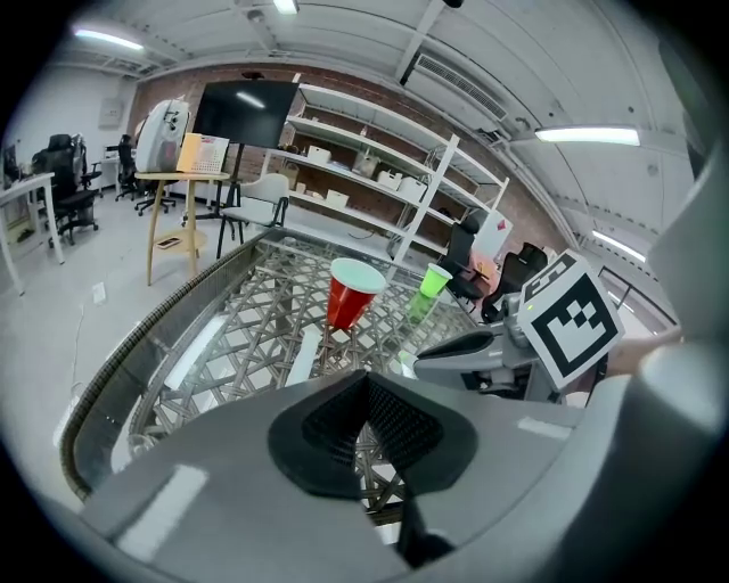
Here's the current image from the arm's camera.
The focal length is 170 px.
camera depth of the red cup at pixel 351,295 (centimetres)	20.6
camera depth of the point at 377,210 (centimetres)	257.4
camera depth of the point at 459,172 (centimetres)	225.2
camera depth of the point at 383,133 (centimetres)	198.9
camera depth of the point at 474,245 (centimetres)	229.7
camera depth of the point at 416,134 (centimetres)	172.3
